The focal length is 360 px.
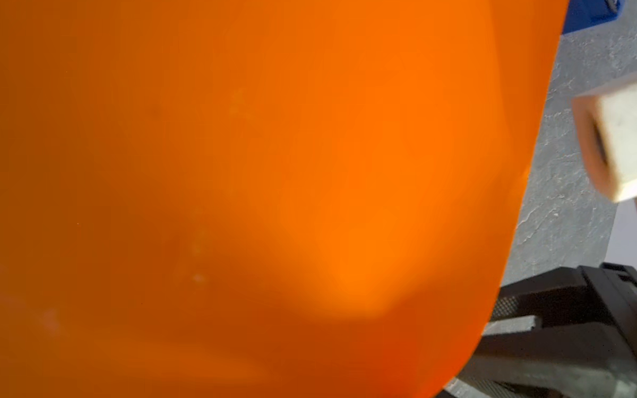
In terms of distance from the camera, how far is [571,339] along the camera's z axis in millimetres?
98

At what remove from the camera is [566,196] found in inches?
13.26

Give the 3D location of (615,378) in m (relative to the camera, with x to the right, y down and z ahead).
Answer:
(0.081, 0.046, 0.082)

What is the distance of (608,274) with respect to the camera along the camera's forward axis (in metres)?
0.129

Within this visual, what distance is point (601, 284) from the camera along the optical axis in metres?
0.121

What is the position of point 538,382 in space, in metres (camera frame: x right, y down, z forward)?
(0.068, 0.053, 0.096)

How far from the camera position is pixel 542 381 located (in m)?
0.096

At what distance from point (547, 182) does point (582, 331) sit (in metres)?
0.257

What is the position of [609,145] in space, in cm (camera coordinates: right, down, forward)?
(7.9, -1.4, 8.6)

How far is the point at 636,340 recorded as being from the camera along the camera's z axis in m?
0.091

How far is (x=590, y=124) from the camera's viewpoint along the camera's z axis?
3.92 inches

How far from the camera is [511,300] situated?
0.134 meters

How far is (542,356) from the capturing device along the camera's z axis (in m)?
0.097
